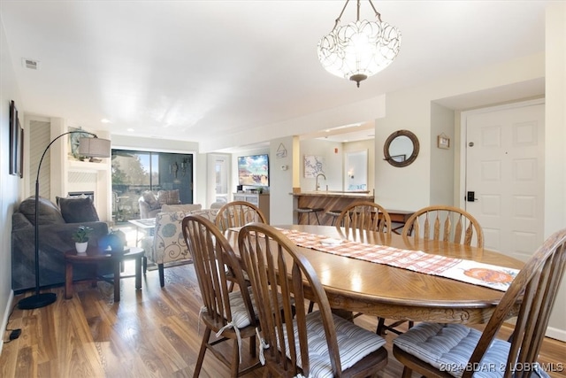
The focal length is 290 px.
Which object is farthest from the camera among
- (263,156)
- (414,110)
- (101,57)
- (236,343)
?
(263,156)

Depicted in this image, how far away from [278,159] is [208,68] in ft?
9.66

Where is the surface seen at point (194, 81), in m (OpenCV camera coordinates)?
(-1.07, -1.30, 3.48)

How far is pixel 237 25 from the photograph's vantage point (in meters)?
2.26

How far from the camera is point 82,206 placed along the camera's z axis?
3484 mm

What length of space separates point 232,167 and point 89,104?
501 centimetres

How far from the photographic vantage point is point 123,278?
3156 mm

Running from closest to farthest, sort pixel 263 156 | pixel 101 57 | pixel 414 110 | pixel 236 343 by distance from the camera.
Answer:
1. pixel 236 343
2. pixel 101 57
3. pixel 414 110
4. pixel 263 156

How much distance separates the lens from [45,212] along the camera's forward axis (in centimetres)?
321

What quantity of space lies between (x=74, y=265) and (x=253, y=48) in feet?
9.75

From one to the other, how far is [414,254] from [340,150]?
6.83 m

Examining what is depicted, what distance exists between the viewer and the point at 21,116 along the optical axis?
14.6 feet

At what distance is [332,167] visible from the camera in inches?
312

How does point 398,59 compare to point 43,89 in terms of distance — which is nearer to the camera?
point 398,59

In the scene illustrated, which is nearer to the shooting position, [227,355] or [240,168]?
[227,355]

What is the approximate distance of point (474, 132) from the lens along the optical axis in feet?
12.6

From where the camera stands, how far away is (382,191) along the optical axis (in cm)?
412

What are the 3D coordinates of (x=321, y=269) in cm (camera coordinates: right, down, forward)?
(17, 35, 126)

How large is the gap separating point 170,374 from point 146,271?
87.4 inches

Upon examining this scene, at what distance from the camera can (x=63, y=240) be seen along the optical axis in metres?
3.11

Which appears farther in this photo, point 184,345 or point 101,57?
point 101,57

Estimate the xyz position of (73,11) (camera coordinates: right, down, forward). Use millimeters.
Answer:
(-1502, -1277, 2074)

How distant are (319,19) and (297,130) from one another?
329 centimetres
